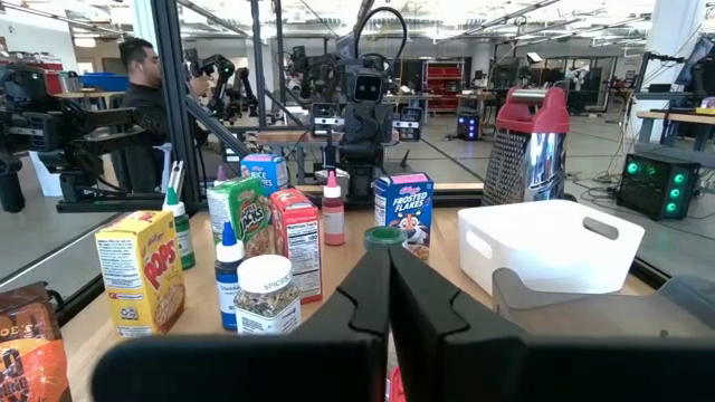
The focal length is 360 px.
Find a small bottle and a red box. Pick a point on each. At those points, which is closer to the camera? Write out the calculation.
Small bottle: at (333, 206), depth: about 57.9 cm
Red box: at (296, 216), depth: about 40.2 cm
Depths: 40.2 < 57.9
Answer: red box
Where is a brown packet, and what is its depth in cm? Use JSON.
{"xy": [34, 359], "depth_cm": 24.9}
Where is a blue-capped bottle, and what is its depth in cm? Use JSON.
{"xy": [229, 249], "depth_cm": 37.0}
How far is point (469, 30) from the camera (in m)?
4.55
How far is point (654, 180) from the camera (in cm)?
295.5
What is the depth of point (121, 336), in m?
0.39
